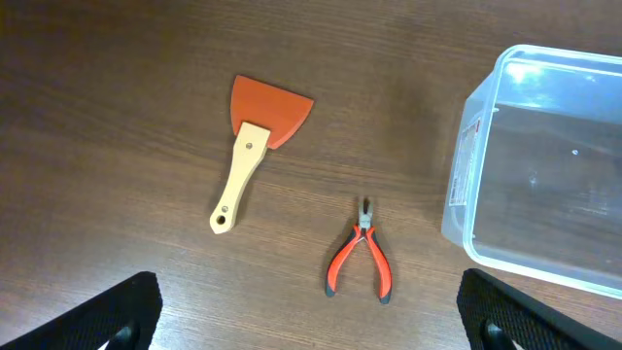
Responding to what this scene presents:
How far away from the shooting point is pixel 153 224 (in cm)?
37.5

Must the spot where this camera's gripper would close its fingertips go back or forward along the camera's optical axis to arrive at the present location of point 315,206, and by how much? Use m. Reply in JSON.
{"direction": "forward", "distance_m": 0.265}

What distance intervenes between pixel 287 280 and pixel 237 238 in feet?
0.243

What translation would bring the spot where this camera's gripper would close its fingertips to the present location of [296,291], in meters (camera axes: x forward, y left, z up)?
(0.258, 0.016, -0.096)

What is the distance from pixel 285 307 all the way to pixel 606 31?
475 mm

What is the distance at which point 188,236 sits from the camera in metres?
0.370

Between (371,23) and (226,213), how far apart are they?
28.0cm

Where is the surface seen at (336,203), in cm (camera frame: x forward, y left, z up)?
(35.9, -2.8, -3.2)

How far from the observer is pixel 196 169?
0.377 meters

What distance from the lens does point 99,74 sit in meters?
0.401

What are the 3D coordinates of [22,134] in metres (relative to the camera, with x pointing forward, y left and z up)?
(0.402, 0.372, 0.053)

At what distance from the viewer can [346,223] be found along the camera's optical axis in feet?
1.168

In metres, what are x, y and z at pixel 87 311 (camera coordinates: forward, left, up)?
(0.068, 0.048, -0.029)

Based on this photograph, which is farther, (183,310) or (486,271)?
(183,310)

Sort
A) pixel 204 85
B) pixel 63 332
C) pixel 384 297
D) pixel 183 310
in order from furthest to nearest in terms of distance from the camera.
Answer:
1. pixel 204 85
2. pixel 183 310
3. pixel 384 297
4. pixel 63 332

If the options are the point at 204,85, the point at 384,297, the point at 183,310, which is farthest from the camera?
the point at 204,85

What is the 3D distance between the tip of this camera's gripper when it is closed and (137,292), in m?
0.047

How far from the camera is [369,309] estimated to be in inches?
13.57

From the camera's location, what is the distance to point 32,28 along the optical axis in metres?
0.417

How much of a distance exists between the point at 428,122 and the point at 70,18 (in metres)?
0.478

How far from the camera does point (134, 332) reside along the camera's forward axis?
0.083 m

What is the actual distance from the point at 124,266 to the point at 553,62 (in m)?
0.484

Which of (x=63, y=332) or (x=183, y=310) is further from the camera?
(x=183, y=310)

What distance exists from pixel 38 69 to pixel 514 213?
0.611 metres

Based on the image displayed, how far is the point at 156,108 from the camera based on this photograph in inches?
15.33

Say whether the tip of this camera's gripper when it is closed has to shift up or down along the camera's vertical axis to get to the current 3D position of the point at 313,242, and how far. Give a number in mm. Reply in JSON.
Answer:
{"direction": "down", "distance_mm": 42}

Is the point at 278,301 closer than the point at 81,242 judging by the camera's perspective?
Yes
